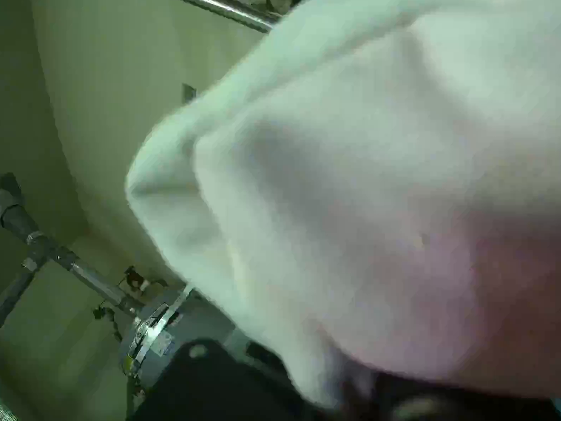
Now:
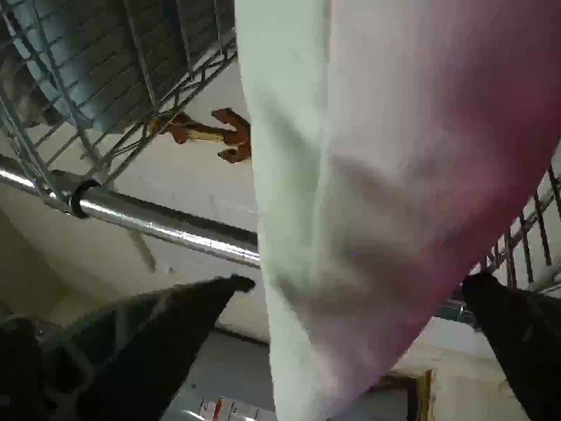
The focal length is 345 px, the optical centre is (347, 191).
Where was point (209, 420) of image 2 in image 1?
hidden
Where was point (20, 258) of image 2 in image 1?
[57, 185]
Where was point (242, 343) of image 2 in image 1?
hidden
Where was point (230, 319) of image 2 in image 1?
hidden
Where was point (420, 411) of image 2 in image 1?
out of view
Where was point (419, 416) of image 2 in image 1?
out of view
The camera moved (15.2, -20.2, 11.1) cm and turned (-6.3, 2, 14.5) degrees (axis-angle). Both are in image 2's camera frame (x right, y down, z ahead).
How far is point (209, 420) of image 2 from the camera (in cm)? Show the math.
Match in image 1: hidden, so can't triangulate
Depth ≈ 154.6 cm
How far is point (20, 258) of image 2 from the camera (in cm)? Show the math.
Match in image 1: (57, 185)
Lens distortion: too large to triangulate
Depth ≈ 188.9 cm
